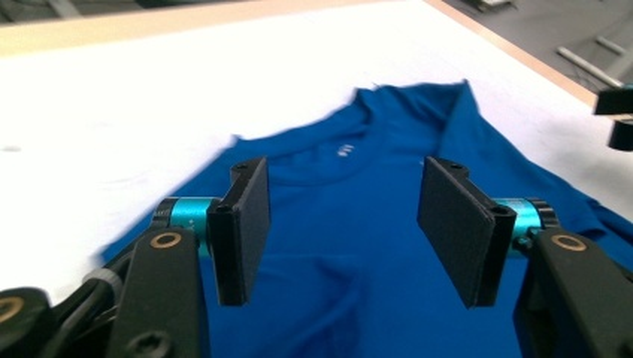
Query: What depth does the camera see the collar near x=351, y=149 at? No need to be exact.
Result: roughly 10in
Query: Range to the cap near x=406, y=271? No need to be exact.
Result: not in this picture
Query: What's the distance between the spot at x=272, y=124 and the spot at x=263, y=278? No need to be exact.
Result: roughly 5in
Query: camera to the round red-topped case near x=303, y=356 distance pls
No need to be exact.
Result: no round red-topped case visible
